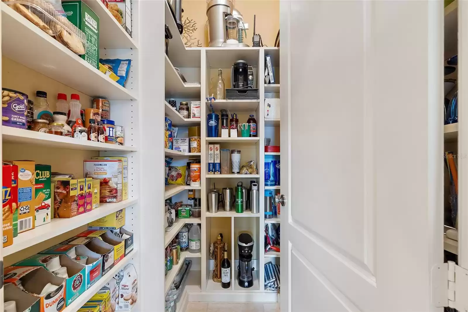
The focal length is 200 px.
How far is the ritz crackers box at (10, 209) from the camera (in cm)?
51.7
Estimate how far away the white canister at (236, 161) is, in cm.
194.5
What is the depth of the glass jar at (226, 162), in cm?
200.4
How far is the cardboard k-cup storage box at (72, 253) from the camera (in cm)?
78.0
